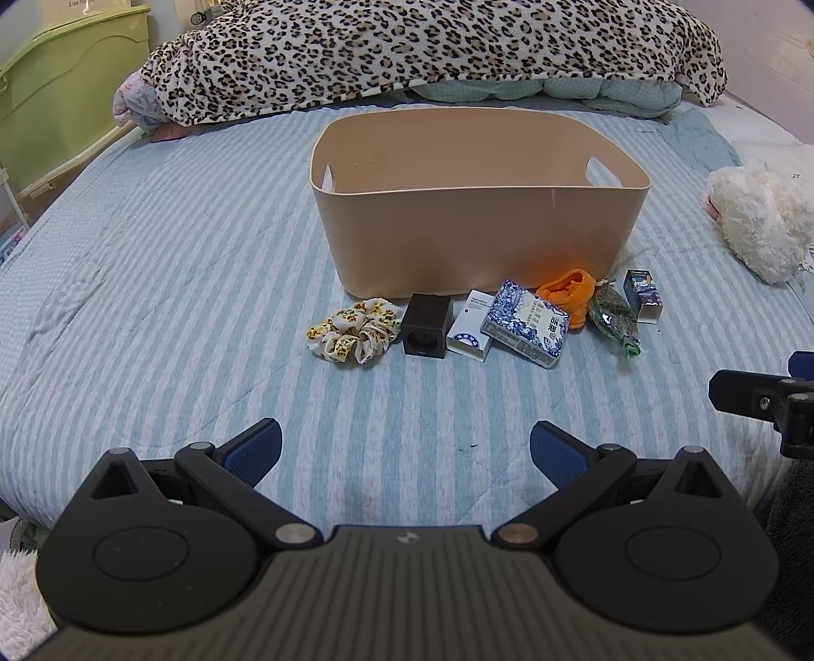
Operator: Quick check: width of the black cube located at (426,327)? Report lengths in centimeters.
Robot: 3.5 cm
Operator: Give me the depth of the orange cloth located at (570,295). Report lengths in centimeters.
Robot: 28.6 cm
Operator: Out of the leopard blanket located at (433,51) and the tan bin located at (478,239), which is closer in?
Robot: The tan bin
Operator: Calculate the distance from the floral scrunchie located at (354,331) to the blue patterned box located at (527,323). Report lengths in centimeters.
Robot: 13.2 cm
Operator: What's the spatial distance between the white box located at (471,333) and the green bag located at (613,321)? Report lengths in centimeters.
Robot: 11.8 cm
